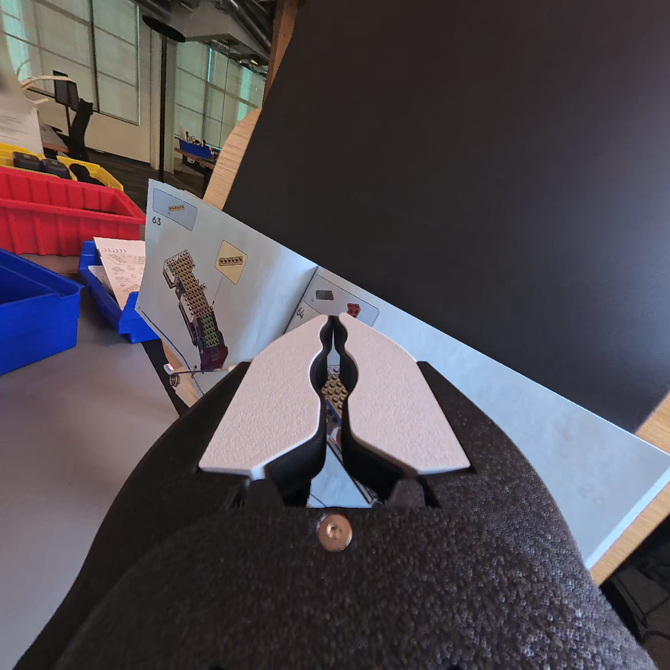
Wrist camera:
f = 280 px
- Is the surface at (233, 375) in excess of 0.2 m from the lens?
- nope
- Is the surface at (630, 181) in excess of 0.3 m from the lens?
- nope
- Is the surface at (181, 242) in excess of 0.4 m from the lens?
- nope
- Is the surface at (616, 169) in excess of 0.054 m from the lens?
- yep
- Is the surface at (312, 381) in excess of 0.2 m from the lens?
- nope
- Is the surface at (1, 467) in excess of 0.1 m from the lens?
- yep
